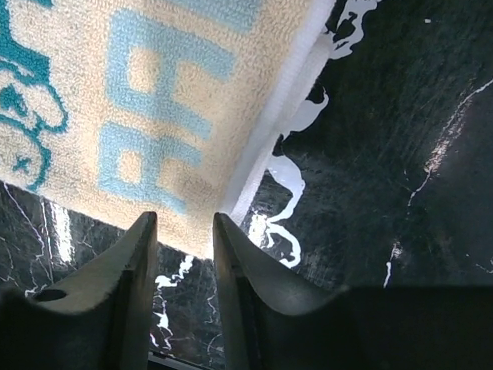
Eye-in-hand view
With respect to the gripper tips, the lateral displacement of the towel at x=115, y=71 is 2.3 cm left.
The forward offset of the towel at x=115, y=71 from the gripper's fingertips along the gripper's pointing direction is 3.2 cm.
